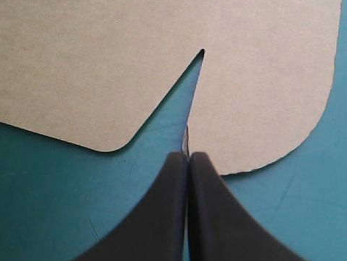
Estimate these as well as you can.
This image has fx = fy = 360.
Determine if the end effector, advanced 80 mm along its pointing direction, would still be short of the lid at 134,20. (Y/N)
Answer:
Y
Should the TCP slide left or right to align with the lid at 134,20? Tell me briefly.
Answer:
Pretty sure it's left.
